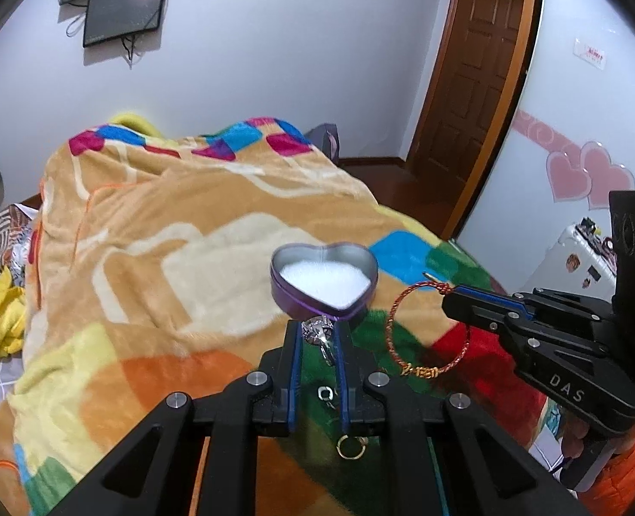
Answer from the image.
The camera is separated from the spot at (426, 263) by 30.7 cm.
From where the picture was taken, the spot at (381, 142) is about 198.7 cm away.
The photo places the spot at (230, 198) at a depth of 32.9 cm.
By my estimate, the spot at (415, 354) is 20.7 cm from the camera.
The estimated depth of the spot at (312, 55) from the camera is 121.8 cm.
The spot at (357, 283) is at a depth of 24.0 cm.
